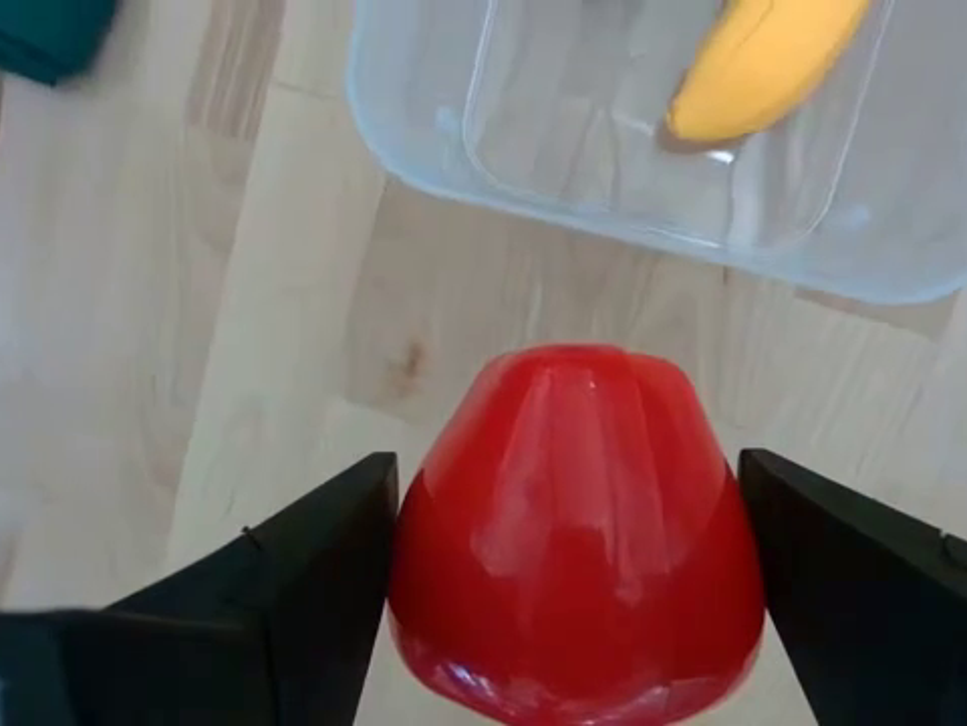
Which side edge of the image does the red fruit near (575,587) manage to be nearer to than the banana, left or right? left
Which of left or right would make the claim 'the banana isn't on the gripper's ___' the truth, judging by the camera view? left
